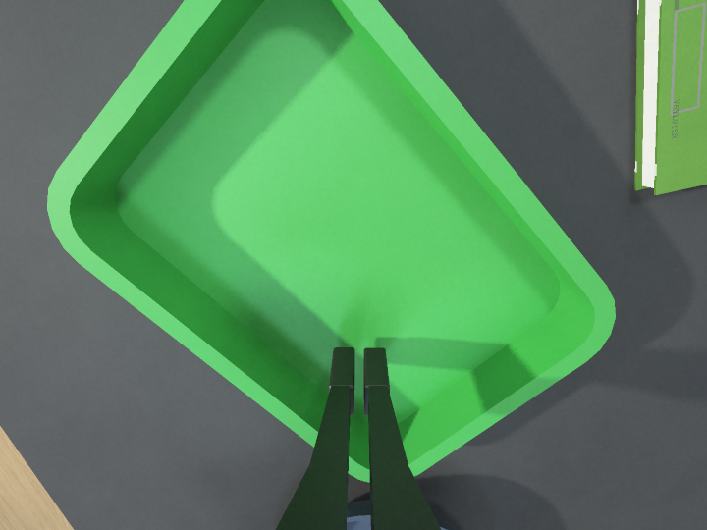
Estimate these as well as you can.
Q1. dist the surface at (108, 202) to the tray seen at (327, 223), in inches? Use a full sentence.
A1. The real-world distance between the surface at (108, 202) and the tray seen at (327, 223) is approximately 3.3 inches.

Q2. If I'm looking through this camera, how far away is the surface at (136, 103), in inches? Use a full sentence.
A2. From the viewpoint of this photo, the surface at (136, 103) is 4.5 inches away.

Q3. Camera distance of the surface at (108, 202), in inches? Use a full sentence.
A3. In this image, the depth of the surface at (108, 202) is roughly 5.7 inches.

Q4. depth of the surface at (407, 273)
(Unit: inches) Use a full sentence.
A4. Seen from the camera, the surface at (407, 273) lies at a depth of 6.3 inches.

